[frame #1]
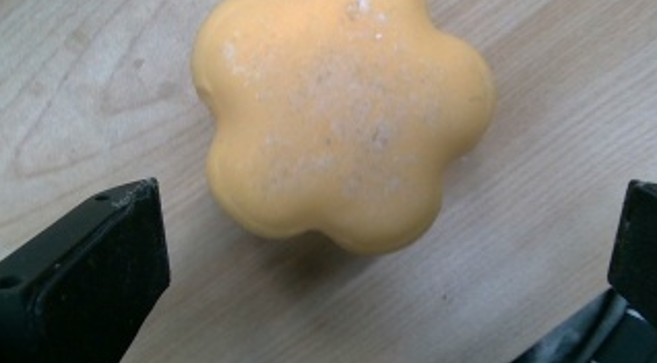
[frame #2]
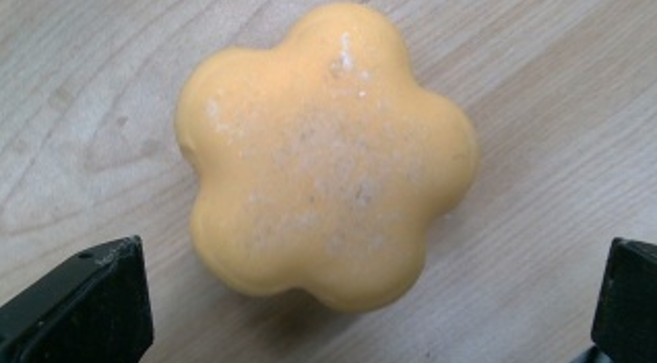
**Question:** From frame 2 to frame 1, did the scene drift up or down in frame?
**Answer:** up

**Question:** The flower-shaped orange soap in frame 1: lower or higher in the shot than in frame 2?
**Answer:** higher

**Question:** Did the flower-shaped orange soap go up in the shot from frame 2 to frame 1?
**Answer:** yes

